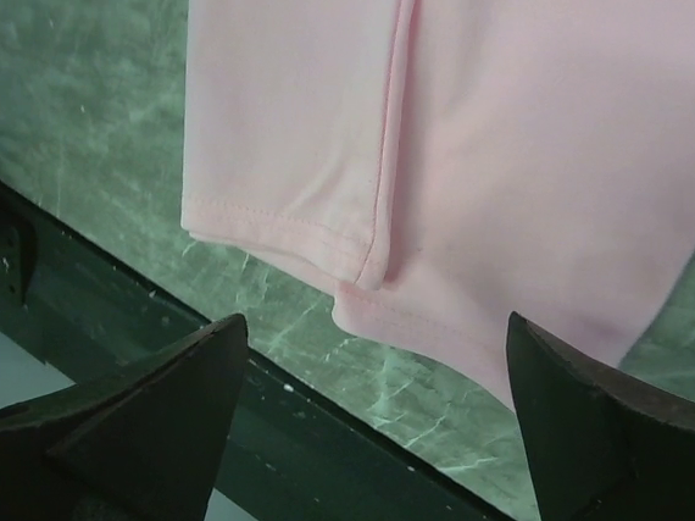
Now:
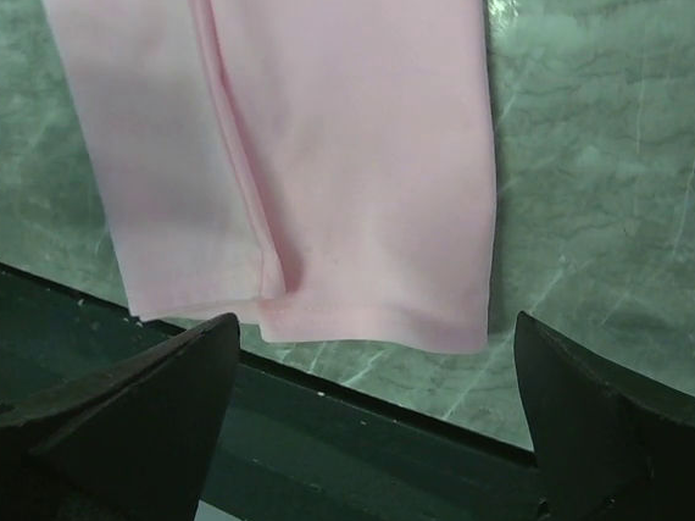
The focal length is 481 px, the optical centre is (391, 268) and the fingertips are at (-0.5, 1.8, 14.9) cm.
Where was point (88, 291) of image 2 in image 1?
[162, 285]
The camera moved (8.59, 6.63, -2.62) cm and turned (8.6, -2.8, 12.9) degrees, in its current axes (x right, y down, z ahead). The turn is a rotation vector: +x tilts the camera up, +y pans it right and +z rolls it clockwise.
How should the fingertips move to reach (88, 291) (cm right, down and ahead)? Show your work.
Match in image 1: (162, 285)
Lens distortion: small
With the camera's turn undone = (162, 285) rotated by (-8.6, 2.8, -12.9) degrees = (203, 405)
Disparity in x = 203 - 88 = 115 px
Pixels from centre = 203 - 391 = -188 px
Depth = (focal length * move right - pixels from centre * move ahead) / disparity = (481 * 8.59 - (-188) * (-2.62)) / 115 = (4131.79 - 492.56) / 115 = 3639.23 / 115 = 31.6 cm
Right of the camera ~ -20.1 cm
Down from the camera ~ 1.5 cm
Offset = (right, down, depth) - fingertips = (-20.1, 1.5, 31.6) - (-0.5, 1.8, 14.9) = (-19.6, -0.3, 16.7) cm
Between the fingers? no
